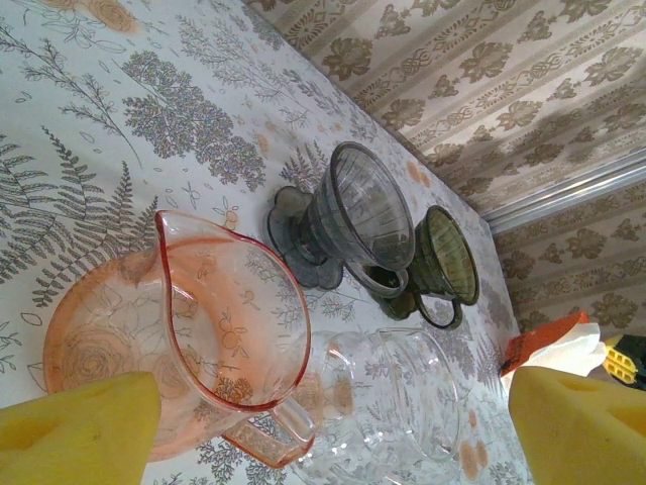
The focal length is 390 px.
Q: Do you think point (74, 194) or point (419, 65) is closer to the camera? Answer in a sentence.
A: Between point (74, 194) and point (419, 65), the lens is nearest to point (74, 194).
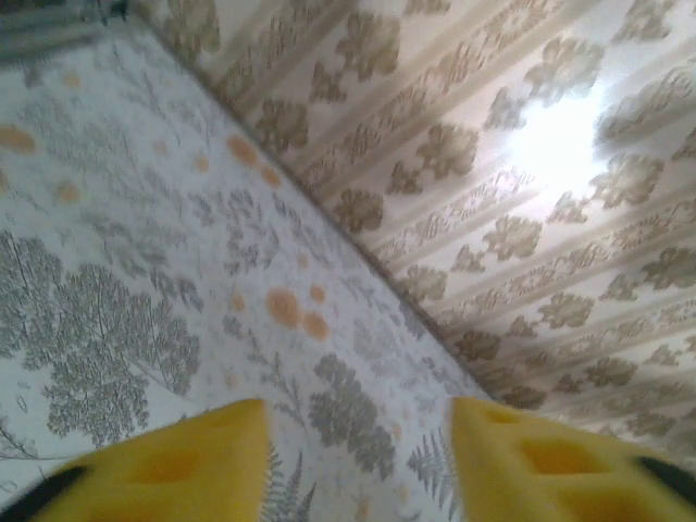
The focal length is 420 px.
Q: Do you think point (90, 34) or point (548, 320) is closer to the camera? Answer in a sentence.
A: Between point (90, 34) and point (548, 320), the lens is nearest to point (90, 34).
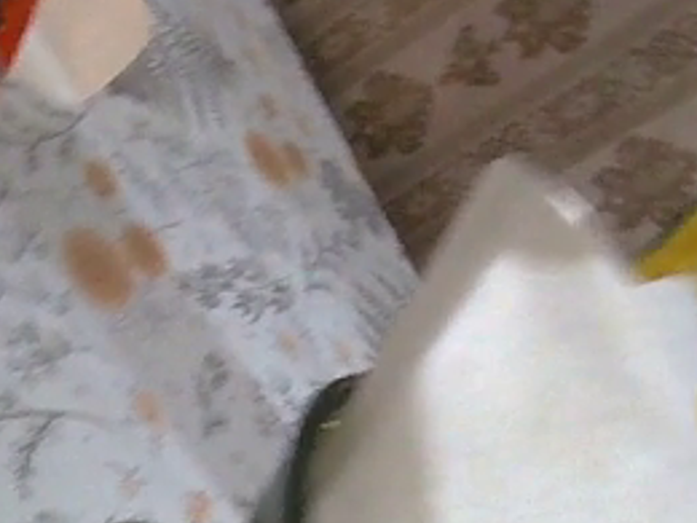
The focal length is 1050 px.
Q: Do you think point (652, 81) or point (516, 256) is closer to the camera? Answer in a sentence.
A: Between point (652, 81) and point (516, 256), the lens is nearest to point (516, 256).
